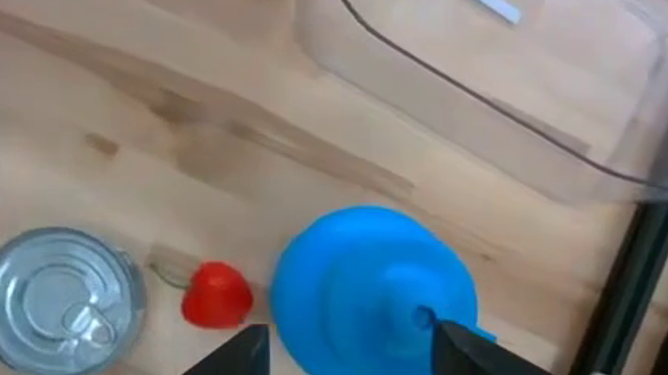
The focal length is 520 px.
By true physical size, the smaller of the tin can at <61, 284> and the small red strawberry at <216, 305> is the small red strawberry.
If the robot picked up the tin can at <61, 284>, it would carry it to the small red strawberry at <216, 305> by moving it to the right in the frame.
